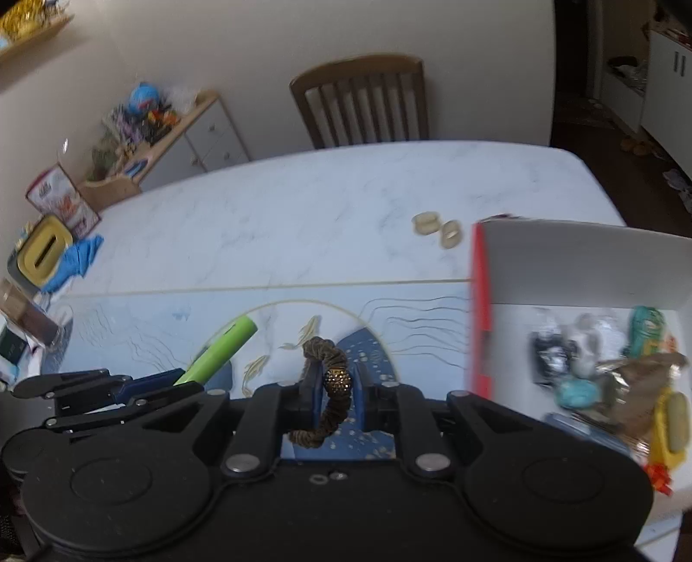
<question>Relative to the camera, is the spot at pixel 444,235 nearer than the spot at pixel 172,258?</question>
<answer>yes</answer>
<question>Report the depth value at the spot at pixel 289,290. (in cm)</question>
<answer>37.8 centimeters</answer>
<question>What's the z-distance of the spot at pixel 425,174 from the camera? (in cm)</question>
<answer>44.0 centimeters</answer>
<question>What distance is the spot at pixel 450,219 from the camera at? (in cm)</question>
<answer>37.7 centimeters</answer>
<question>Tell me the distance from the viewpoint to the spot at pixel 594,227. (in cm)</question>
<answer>19.2 centimeters</answer>
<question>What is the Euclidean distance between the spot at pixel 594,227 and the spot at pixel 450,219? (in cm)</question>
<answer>20.0 centimeters</answer>
